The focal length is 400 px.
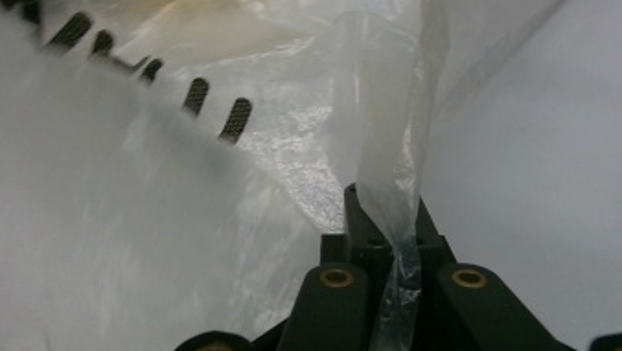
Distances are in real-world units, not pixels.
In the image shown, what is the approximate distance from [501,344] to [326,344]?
0.024 metres

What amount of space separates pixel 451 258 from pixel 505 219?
0.053m

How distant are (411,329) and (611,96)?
12.1 cm

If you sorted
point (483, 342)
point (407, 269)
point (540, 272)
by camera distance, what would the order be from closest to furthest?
point (483, 342), point (407, 269), point (540, 272)

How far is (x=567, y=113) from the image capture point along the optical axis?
0.437 ft

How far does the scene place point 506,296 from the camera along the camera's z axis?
0.063 metres

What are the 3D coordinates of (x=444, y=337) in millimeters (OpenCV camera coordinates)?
(23, 28, 66)

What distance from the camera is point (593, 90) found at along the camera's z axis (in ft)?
0.446

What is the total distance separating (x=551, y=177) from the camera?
0.124m

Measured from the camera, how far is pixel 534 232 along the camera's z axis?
0.116 metres

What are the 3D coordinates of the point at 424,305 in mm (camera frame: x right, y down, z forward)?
(22, 25, 75)

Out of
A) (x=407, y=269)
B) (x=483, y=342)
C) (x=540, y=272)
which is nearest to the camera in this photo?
(x=483, y=342)

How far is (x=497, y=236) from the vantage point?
0.385ft

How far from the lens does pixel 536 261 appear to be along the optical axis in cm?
11.2

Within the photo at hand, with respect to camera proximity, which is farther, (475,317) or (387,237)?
(387,237)

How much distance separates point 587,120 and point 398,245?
0.098 m

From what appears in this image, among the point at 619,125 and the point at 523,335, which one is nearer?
the point at 523,335

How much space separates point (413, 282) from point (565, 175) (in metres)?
0.081

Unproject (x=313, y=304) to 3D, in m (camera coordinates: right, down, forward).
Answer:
(0.001, 0.021, 0.065)

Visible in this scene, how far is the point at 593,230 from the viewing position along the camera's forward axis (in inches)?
4.51

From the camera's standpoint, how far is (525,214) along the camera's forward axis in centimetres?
11.9

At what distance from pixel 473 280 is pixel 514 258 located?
2.11 inches

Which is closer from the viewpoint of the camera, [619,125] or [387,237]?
[387,237]
